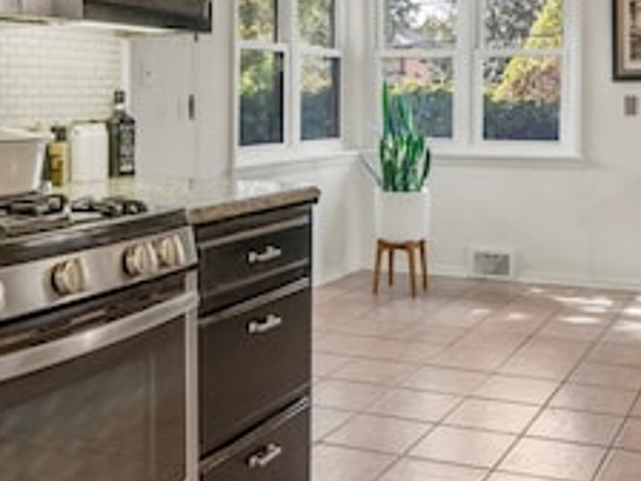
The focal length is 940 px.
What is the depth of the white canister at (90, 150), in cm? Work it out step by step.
Edges: (87, 121), (87, 185)
True size ≈ 18.7 cm
Apparent size = 185 − 121 = 64 px
Distance from the camera = focal length × true size / apparent size = 940 × 18.7 / 64 = 274.7 cm
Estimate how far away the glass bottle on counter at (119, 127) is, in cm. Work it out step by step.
Edges: (118, 89), (124, 177)
True size ≈ 27.4 cm
Apparent size = √((124 − 118)² + (177 − 89)²) = 88 px
Distance from the camera = focal length × true size / apparent size = 940 × 27.4 / 88 = 292.7 cm
